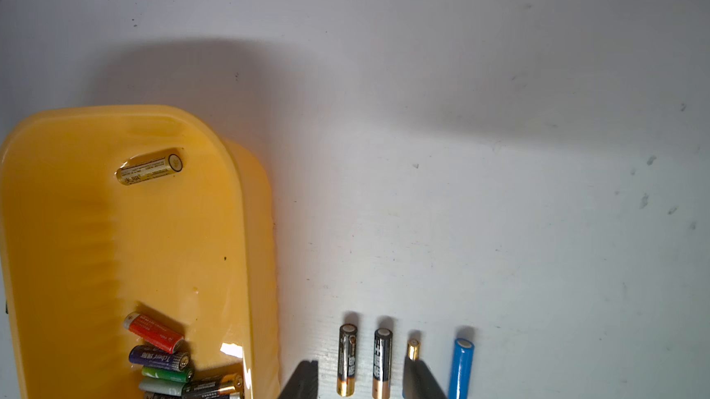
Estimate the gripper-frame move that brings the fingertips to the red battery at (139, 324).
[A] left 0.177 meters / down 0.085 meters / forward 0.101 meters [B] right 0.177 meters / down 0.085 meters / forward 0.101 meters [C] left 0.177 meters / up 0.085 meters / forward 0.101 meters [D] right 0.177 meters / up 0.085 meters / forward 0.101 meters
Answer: [A] left 0.177 meters / down 0.085 meters / forward 0.101 meters
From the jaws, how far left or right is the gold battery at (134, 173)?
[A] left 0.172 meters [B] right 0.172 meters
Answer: [A] left 0.172 meters
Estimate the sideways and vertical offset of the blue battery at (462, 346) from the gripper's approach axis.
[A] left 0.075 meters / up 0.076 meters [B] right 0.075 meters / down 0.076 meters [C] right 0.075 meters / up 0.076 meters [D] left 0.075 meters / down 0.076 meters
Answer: [B] right 0.075 meters / down 0.076 meters
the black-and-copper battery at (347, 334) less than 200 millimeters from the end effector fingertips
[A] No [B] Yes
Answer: [B] Yes
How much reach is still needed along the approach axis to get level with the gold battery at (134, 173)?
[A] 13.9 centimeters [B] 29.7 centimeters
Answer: [A] 13.9 centimeters
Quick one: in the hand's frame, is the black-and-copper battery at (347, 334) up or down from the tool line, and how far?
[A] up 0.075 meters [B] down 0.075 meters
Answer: [B] down 0.075 meters
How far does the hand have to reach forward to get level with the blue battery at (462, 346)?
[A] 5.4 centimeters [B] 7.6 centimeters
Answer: [B] 7.6 centimeters
